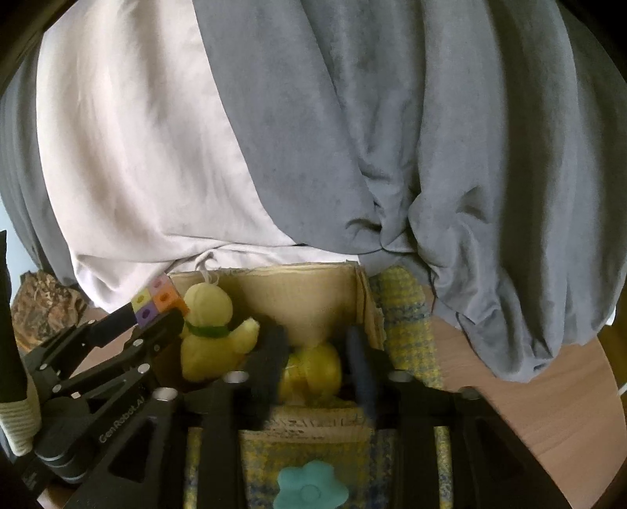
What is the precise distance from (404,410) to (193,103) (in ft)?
1.372

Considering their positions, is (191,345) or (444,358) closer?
(191,345)

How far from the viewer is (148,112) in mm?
215

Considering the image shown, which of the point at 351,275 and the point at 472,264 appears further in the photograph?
the point at 472,264

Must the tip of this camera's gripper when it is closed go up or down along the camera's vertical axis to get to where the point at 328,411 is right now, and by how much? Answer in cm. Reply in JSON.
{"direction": "down", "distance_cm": 5.0}

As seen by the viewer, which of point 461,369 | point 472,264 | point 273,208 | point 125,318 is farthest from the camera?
point 273,208

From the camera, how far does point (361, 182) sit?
0.283 m

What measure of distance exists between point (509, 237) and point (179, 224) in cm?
53.1

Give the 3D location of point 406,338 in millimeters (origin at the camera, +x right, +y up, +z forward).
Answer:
(135, -102, 330)

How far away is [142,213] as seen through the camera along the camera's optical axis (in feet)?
1.119

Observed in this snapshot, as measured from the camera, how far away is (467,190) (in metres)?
0.216

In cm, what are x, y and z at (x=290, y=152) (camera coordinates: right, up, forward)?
(-3.1, 14.4, 27.5)

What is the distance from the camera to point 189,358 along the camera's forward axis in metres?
0.226

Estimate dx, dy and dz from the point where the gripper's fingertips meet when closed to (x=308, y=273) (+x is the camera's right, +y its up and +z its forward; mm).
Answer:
(-8, 32, 120)

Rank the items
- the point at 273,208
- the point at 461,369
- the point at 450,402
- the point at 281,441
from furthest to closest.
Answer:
the point at 273,208 → the point at 461,369 → the point at 281,441 → the point at 450,402

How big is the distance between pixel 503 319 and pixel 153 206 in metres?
0.583

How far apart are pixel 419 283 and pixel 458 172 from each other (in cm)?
24.9

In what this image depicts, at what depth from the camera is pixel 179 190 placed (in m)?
0.303

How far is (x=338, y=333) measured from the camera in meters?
0.307

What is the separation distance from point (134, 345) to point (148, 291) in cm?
6.3

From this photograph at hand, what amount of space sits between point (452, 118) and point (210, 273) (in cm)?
30.4

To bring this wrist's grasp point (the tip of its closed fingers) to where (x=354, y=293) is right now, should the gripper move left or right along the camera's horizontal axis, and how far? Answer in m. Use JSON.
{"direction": "right", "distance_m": 0.042}

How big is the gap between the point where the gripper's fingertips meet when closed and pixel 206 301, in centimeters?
15.8

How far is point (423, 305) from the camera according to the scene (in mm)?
372

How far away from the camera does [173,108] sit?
9.73 inches

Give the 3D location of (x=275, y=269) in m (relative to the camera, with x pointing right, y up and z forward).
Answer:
(-0.042, 0.000, 0.251)
